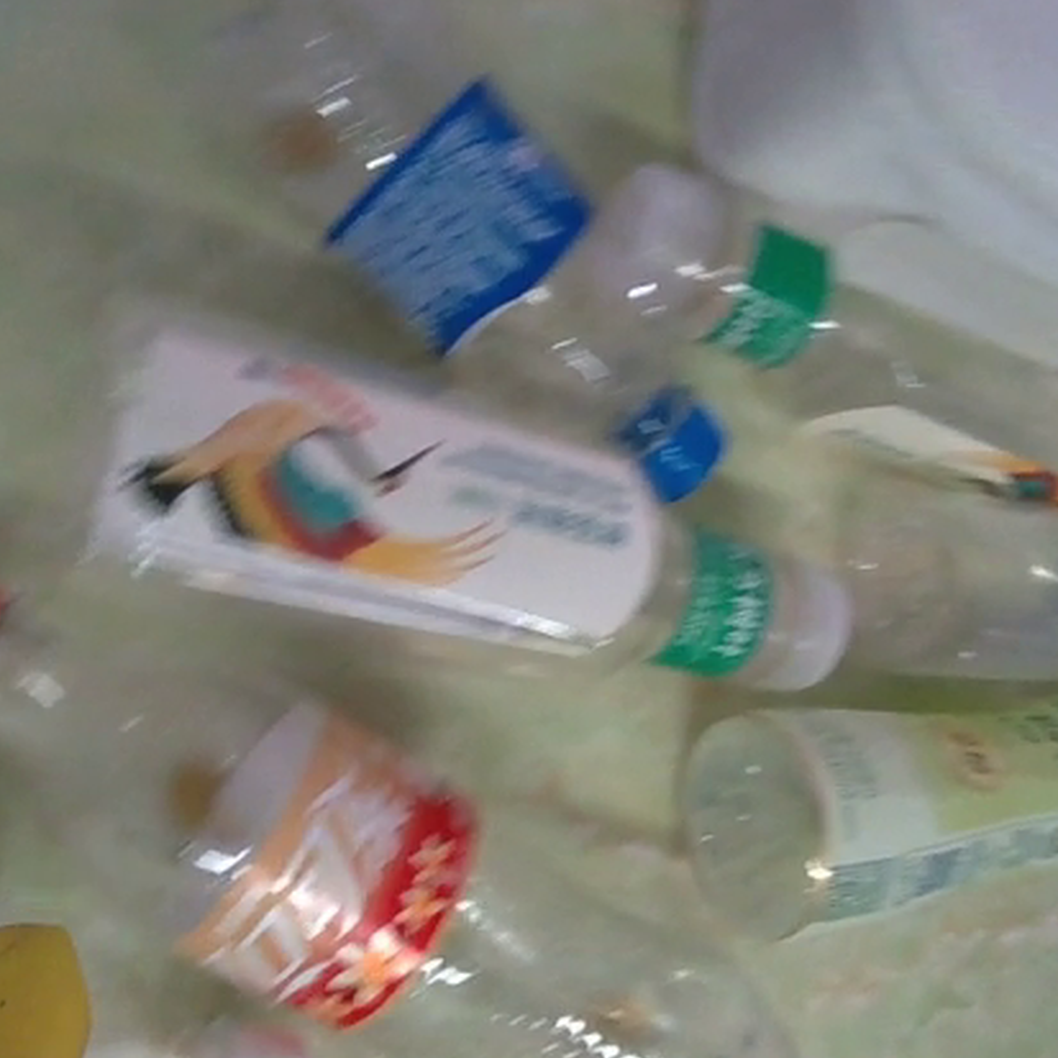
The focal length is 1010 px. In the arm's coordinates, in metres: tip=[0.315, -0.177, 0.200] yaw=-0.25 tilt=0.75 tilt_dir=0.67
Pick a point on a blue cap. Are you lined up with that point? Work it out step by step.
Blue cap: pixel (675, 436)
Where the gripper would land if it went straight down: (279, 781)
Gap right in the image ≈ 0.106 m
Gap up in the image ≈ 0.087 m
Image right, in the arm's axes = (cos(yaw), sin(yaw)) = (cos(-0.25), sin(-0.25)) = (0.969, -0.247)
Image up, in the arm's axes = (-sin(yaw), cos(yaw)) = (0.247, 0.969)
Move = gap right * image right + gap up * image up = 0.106 * (0.969, -0.247) + 0.087 * (0.247, 0.969) = (0.124, 0.058) m
New position = tip + move = (0.315, -0.177) + (0.124, 0.058) = (0.439, -0.119) m
Distance to move = sqrt(0.124^2 + 0.058^2) = 0.137 m
Lined up (within 0.02 m)? 0.137 >= 0.02, so no
